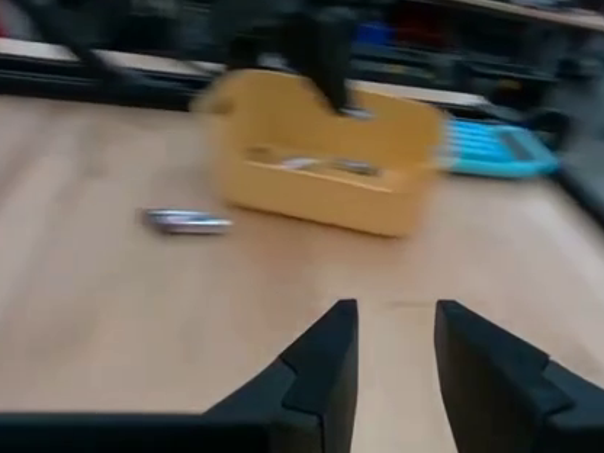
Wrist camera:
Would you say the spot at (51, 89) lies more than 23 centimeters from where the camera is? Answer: Yes.
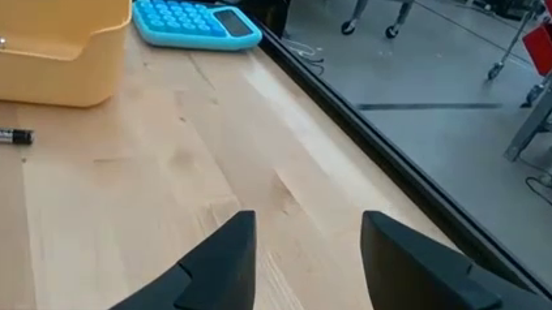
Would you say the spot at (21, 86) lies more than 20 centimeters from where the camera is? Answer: Yes.
